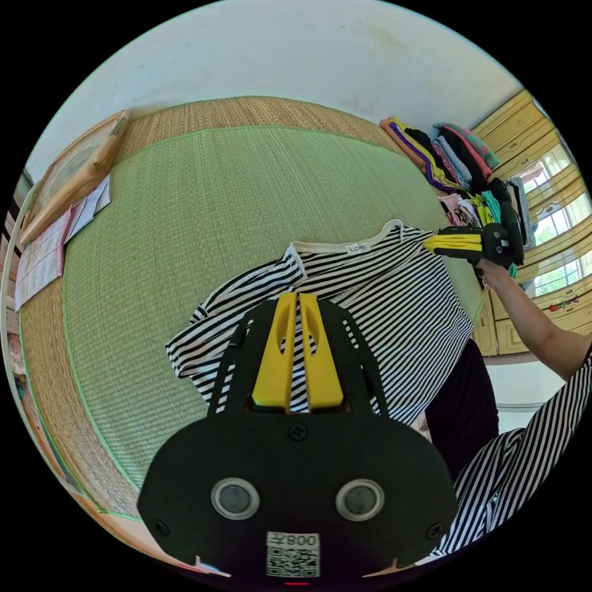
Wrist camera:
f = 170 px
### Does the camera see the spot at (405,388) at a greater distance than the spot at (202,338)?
yes

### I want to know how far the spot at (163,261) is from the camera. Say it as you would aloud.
twenty-one centimetres

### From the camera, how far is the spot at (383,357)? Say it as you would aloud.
twenty-eight centimetres

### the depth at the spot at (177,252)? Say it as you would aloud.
twenty-two centimetres

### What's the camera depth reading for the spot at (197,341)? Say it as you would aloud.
twenty centimetres

